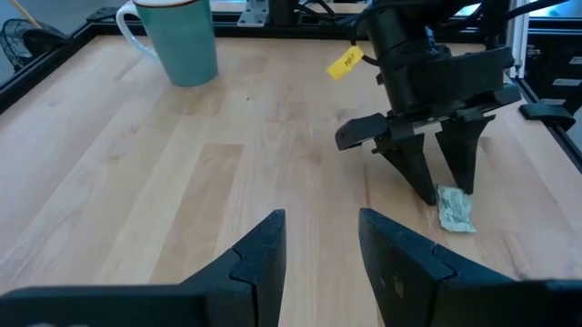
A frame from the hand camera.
### Which way, and how far, should the hand shift sideways to be centered on the teal mug at (176,21)? Answer in inches. Answer in a sentence.
The off-center distance of the teal mug at (176,21) from the gripper centerline is 6.2 in to the left.

### Find how much the teal mug at (176,21) is above or below the end effector axis, per the wrist camera. Answer in inches. Answer in a sentence.
According to the wrist camera, the teal mug at (176,21) sits relative to the claw's center line at 4.0 in up.

### depth from camera for the teal mug at (176,21)
Answer in inches. Answer in a sentence.
From the lens, the teal mug at (176,21) is about 14.4 in away.

